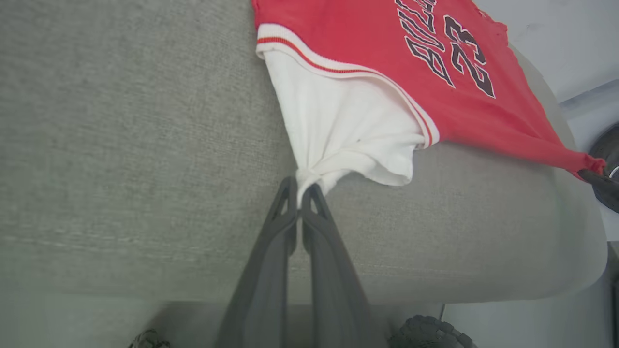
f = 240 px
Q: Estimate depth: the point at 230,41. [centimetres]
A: 14.5
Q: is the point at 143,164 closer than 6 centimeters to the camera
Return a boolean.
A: False
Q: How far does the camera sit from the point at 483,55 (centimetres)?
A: 30.3
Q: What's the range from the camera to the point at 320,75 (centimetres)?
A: 15.2
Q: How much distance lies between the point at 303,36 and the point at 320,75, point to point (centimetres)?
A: 2.9
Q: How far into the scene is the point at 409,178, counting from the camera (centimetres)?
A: 17.4
